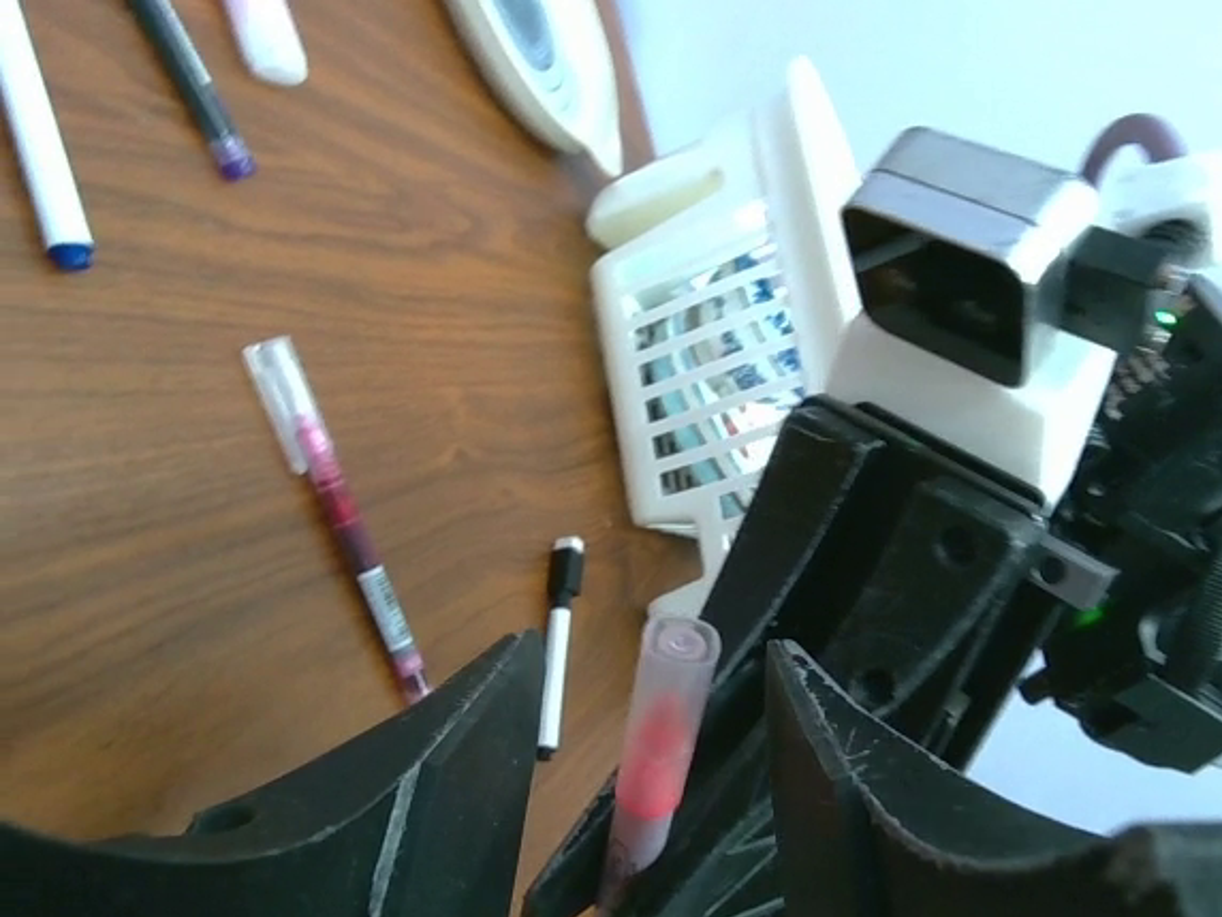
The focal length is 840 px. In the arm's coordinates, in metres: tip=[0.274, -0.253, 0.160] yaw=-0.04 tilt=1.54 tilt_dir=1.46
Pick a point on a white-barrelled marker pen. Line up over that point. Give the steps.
White-barrelled marker pen: pixel (567, 554)
Going straight down, the gripper lands at: (109, 788)
Error right in the image ≈ 0.158 m
Error up in the image ≈ 0.165 m
Image right, in the arm's axes = (cos(yaw), sin(yaw)) = (cos(-0.04), sin(-0.04)) = (0.999, -0.040)
Image up, in the arm's axes = (-sin(yaw), cos(yaw)) = (0.040, 0.999)
Move = error right × image right + error up × image up = 0.158 × (0.999, -0.040) + 0.165 × (0.040, 0.999) = (0.164, 0.159) m
New position = tip + move = (0.274, -0.253) + (0.164, 0.159) = (0.438, -0.094) m
Length of the move = √(0.164² + 0.159²) = 0.228 m
Lined up to begin with (within 0.02 m)? 0.228 ≥ 0.02, so no
